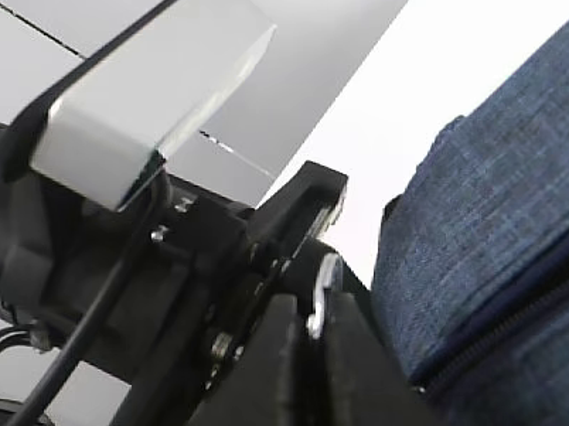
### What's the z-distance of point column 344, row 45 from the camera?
about 0.90 m

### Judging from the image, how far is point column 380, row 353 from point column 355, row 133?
about 0.63 m

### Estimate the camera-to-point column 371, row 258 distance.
about 0.57 m

